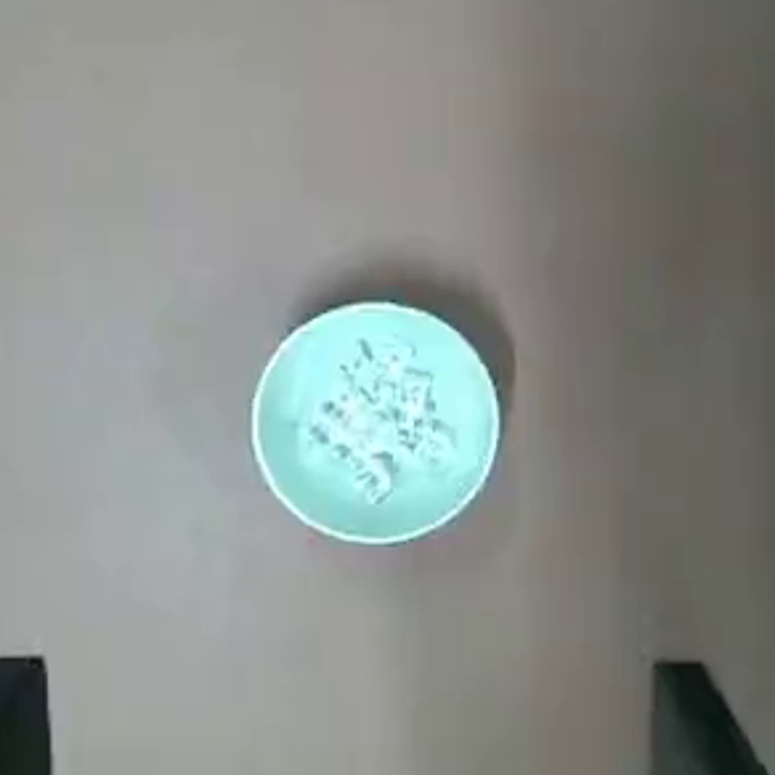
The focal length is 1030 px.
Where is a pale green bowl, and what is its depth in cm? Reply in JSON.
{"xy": [314, 481], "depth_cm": 59.4}
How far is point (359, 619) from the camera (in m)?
0.633
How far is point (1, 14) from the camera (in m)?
0.577
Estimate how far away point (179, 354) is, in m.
0.608
